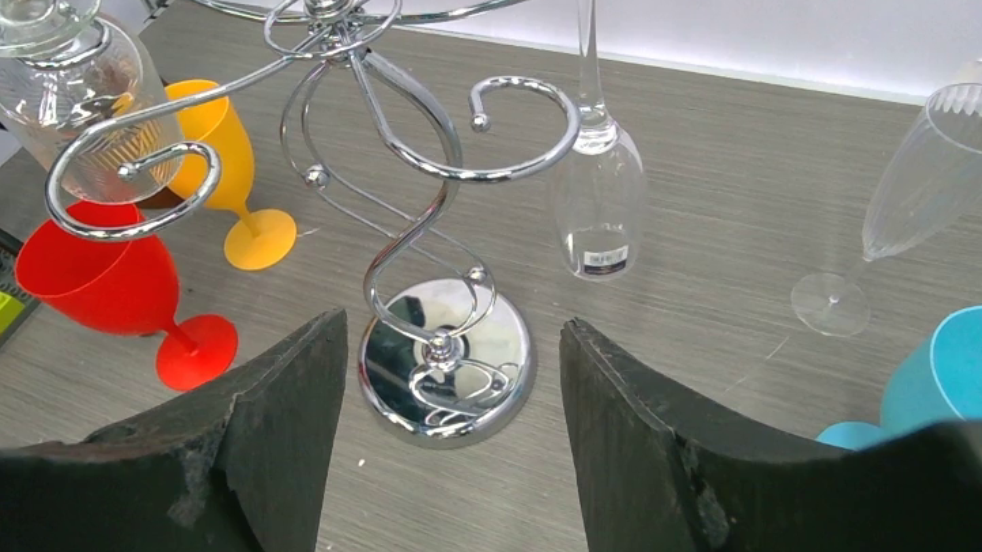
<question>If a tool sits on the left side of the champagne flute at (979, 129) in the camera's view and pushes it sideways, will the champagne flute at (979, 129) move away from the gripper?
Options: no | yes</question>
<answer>yes</answer>
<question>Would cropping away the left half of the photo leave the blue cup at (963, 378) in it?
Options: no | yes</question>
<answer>yes</answer>
